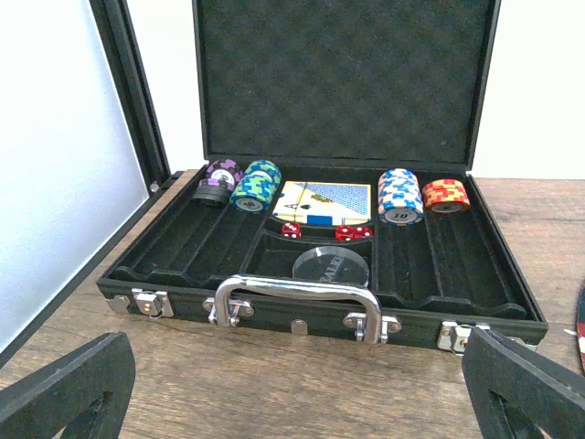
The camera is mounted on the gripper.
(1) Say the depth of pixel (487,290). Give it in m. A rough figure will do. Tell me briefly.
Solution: About 0.26 m from the camera.
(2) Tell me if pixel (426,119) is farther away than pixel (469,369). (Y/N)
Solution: Y
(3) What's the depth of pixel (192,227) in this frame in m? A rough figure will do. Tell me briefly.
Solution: Roughly 0.35 m from the viewpoint.
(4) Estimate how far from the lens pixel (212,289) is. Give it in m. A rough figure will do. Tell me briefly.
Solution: Approximately 0.25 m.
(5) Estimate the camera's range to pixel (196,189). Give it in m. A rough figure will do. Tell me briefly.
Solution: Estimated at 0.36 m.
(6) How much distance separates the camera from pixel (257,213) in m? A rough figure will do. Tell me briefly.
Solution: 0.37 m, roughly.
